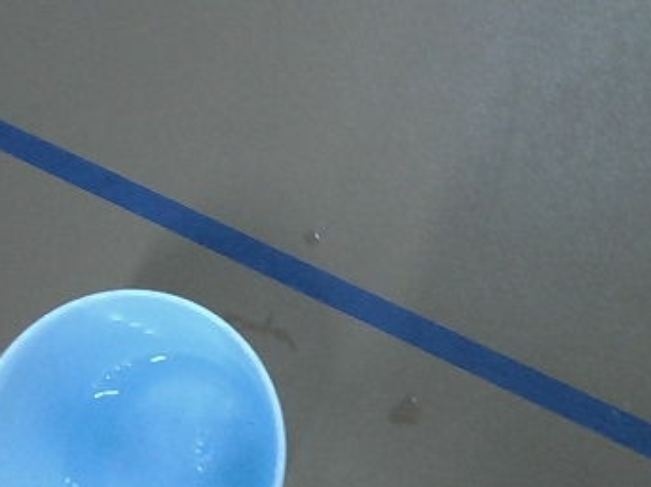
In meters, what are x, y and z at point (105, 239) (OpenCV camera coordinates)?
(-0.076, -0.001, 0.301)

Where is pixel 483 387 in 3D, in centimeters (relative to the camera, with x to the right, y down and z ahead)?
(5.1, 4.6, 28.0)

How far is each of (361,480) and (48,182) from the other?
0.149 meters

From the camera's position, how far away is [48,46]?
32.1 centimetres

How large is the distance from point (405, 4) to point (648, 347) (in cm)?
14.5

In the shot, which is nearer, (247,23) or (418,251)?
(418,251)

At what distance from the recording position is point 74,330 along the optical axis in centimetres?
22.1

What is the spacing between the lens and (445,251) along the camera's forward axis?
0.960 ft

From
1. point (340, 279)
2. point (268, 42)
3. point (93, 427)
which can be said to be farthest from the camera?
point (268, 42)

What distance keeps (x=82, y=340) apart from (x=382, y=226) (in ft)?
0.367

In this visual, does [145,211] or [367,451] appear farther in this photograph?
[145,211]

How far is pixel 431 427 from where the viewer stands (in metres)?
0.277

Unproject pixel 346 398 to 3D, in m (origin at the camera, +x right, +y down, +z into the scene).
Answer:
(0.007, 0.051, 0.282)

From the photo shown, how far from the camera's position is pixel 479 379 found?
281 mm

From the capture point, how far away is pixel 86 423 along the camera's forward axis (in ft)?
0.850

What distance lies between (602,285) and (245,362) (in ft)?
0.434

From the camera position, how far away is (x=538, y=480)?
27.1cm

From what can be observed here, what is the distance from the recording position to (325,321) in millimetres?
289

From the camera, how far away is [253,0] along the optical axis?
12.65 inches

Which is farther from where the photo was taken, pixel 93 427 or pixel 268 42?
pixel 268 42

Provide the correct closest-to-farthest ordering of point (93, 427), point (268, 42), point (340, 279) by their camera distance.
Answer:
point (93, 427) → point (340, 279) → point (268, 42)

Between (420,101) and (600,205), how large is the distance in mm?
70

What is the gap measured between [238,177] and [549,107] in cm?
10.9
